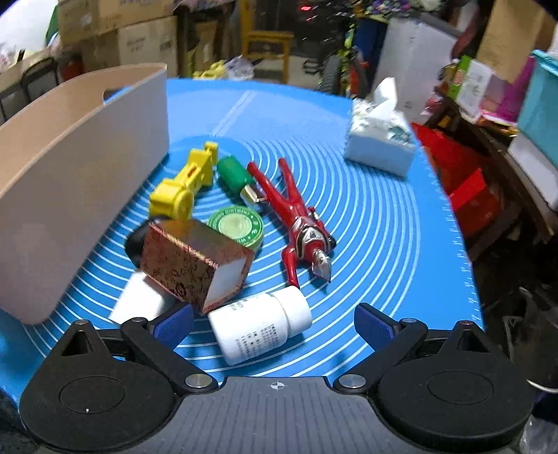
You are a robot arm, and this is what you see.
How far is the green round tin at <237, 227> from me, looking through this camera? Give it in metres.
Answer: 0.208 m
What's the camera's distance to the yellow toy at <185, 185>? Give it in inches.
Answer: 8.2 in
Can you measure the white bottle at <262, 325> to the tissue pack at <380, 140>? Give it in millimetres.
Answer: 263 mm
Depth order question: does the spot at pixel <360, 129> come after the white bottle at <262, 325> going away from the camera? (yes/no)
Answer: Yes
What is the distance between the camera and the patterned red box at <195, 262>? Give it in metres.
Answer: 0.140 m
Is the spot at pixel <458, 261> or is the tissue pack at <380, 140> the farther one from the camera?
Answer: The tissue pack at <380, 140>
